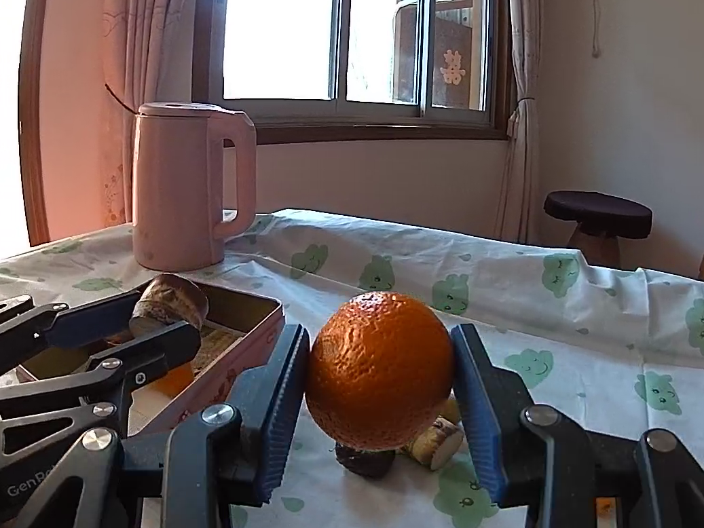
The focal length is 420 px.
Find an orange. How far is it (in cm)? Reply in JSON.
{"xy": [379, 376], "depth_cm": 9.3}
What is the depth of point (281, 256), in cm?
54.2
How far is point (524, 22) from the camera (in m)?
2.045
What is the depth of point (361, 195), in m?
1.702
